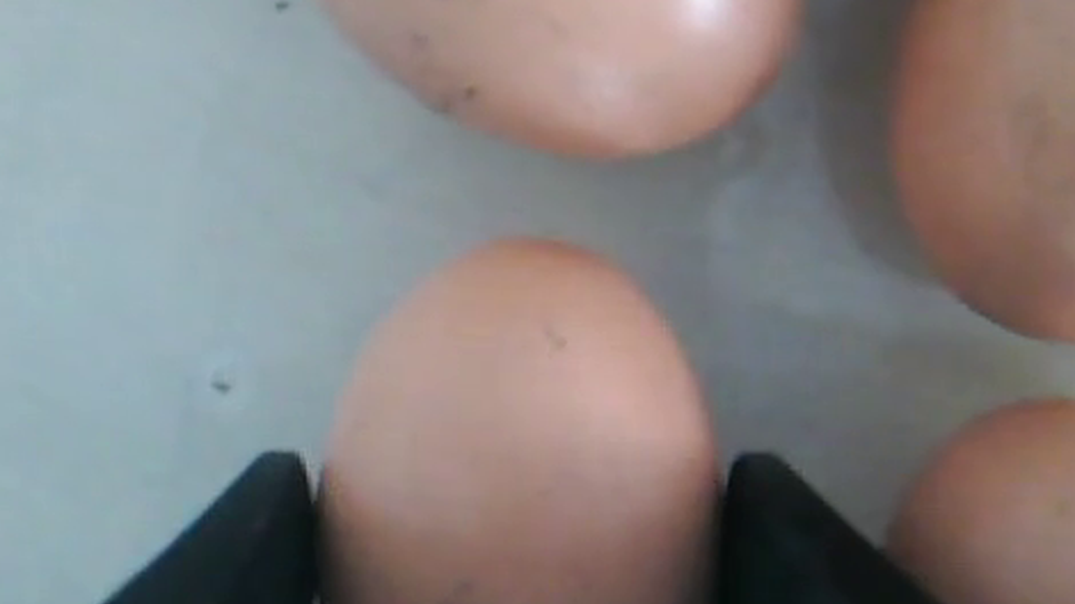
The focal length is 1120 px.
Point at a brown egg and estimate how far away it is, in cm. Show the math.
Location: (522, 474)
Edge pixels: (321, 516), (714, 547)
Size in pixels = sqrt((714 - 321)^2 + (547 - 516)^2) = 394 px
Real size ≈ 3.7 cm
Depth = focal length * real size / size in pixels = 1120 * 3.7 / 394 = 10.5 cm
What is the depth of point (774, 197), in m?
0.14
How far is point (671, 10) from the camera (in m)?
0.10
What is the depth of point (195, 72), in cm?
14.8
